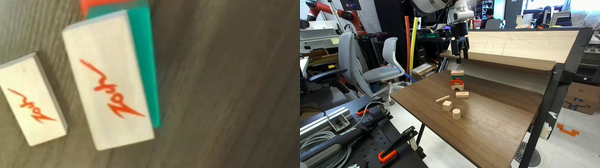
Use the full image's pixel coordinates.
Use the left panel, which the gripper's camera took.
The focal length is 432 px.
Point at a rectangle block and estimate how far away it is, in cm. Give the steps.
Position in the image: (31, 99)
Opposite edges: (13, 60), (48, 141)
Apparent size = √((48 − 13)² + (141 − 60)²) = 88 px
Actual size ≈ 6.2 cm
Depth = focal length × actual size / apparent size = 432 × 6.2 / 88 = 30.4 cm
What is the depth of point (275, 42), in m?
0.28
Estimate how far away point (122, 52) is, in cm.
18.5
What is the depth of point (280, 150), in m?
0.32
